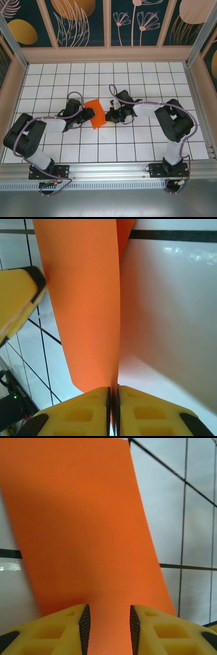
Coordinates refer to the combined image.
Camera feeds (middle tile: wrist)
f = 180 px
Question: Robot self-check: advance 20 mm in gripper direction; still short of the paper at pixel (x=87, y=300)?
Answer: Yep

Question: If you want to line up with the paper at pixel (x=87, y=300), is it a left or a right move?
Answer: Left

